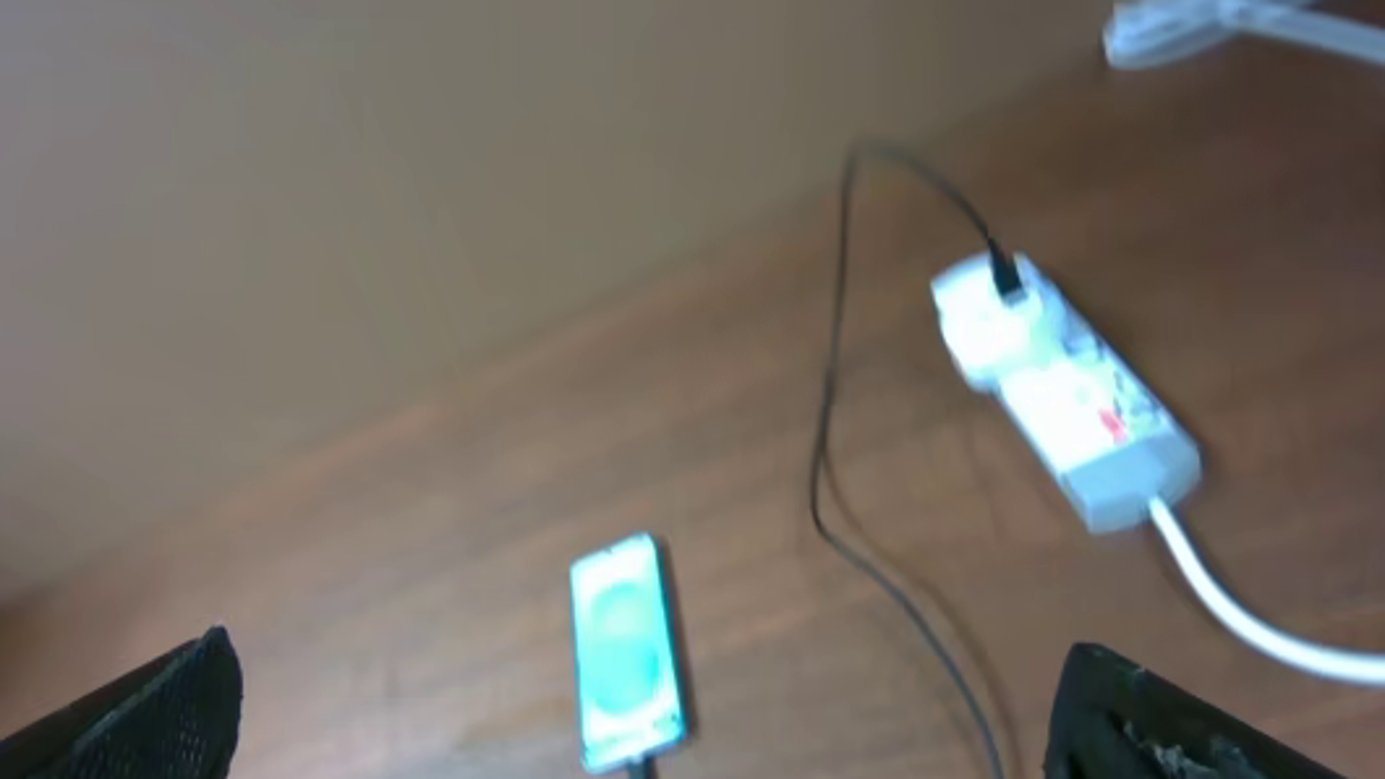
Teleop here, how wide is the white plug adapter at (1114, 448) so I can set the jaws, in centimeters? Answer in a sentence.
The white plug adapter at (1114, 448) is roughly 7.1 centimetres across.
I'd like the distance from the camera to the white plug adapter at (1114, 448). Give it in centimeters. Answer in a sentence.
Seen from the camera, the white plug adapter at (1114, 448) lies at a depth of 45.2 centimetres.
Depth of the phone from the viewer, in centimeters? Answer in a sentence.
Measured from the camera, the phone is 50.8 centimetres away.
